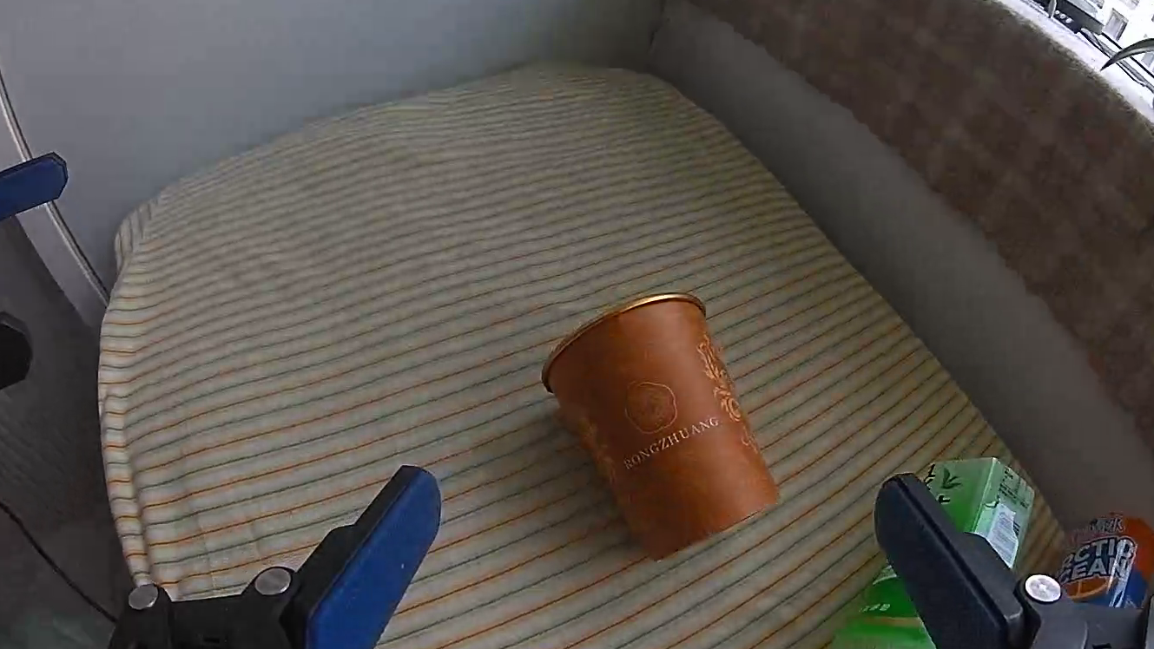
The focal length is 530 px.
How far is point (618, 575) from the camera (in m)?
0.184
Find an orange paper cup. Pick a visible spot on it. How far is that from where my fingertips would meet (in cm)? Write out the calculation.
Where the fingertips would meet: pixel (659, 466), depth ≈ 12.9 cm
Orange paper cup: pixel (642, 388), depth ≈ 17.8 cm
Forward = object depth − fingertip depth = 17.8 − 12.9 = 4.9 cm
Right of the fingertips ≈ -0.5 cm
Down from the fingertips ≈ -1.3 cm
Total distance = √(forward² + right² + down²) = √(4.9² + (-0.5)² + (-1.3)²) = 5.1 cm
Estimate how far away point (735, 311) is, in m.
0.279
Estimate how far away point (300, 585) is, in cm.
6.1
